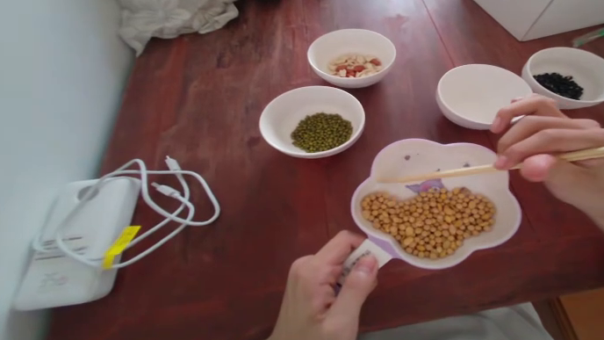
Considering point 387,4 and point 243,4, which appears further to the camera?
point 243,4

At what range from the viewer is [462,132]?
322mm

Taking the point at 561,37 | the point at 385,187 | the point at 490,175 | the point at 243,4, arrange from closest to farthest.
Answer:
the point at 490,175 < the point at 385,187 < the point at 561,37 < the point at 243,4

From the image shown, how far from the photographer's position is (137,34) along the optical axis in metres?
0.472

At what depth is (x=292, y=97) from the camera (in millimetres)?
339

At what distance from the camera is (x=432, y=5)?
0.406m

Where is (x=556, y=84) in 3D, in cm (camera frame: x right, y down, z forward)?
(35.2, -15.3, 29.5)

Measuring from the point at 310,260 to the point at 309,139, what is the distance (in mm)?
177

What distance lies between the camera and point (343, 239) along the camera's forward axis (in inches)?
10.00

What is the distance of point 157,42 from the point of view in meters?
0.487

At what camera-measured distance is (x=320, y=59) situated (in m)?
0.370

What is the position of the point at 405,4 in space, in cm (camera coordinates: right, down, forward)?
(17.5, -39.5, 41.9)

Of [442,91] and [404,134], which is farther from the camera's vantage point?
[404,134]

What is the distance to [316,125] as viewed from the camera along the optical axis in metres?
0.361

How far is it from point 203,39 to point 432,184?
46.7 cm

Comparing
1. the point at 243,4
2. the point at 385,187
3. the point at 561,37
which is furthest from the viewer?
the point at 243,4

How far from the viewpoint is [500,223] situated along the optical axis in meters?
0.233

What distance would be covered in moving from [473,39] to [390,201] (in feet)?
1.269

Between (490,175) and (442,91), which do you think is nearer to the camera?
(490,175)

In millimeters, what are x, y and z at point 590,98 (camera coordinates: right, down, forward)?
(382, -120, 273)

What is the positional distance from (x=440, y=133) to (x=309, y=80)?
0.726 feet

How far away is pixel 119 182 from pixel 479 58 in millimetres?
522

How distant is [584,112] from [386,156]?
0.330 meters
